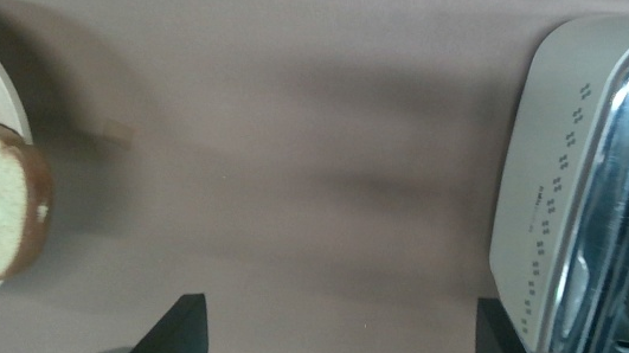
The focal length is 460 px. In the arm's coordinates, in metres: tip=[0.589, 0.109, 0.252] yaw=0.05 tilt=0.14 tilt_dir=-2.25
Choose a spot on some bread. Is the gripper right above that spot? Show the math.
Bread: at (21, 169)
Spot straight below the gripper: (388, 145)
Error right in the image: about -0.258 m
Error up in the image: about 0.005 m (measured in the arm's xy plane; from this camera angle, the point appears below the landing spot)
Image right, in the arm's axes = (cos(yaw), sin(yaw)) = (cos(0.05), sin(0.05)) = (0.999, 0.050)
Image up, in the arm's axes = (-sin(yaw), cos(yaw)) = (-0.050, 0.999)
Move = error right * image right + error up * image up = -0.258 * (0.999, 0.050) + 0.005 * (-0.050, 0.999) = (-0.258, -0.008) m
Goal = tip + move = (0.589, 0.109) + (-0.258, -0.008) = (0.331, 0.101) m
Distance to move = sqrt((-0.258)^2 + (-0.008)^2) = 0.258 m
Lined up (within 0.02 m)? 0.258 >= 0.02, so no
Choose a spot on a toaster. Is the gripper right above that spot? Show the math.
Toaster: at (622, 257)
Spot straight below the gripper: (388, 145)
Error right in the image: about 0.127 m
Error up in the image: about -0.013 m
Image right, in the arm's axes = (cos(yaw), sin(yaw)) = (cos(0.05), sin(0.05)) = (0.999, 0.050)
Image up, in the arm's axes = (-sin(yaw), cos(yaw)) = (-0.050, 0.999)
Move = error right * image right + error up * image up = 0.127 * (0.999, 0.050) + (-0.013) * (-0.050, 0.999) = (0.128, -0.007) m
Goal = tip + move = (0.589, 0.109) + (0.128, -0.007) = (0.717, 0.102) m
Distance to move = sqrt(0.128^2 + (-0.007)^2) = 0.128 m
Lined up (within 0.02 m)? 0.128 >= 0.02, so no
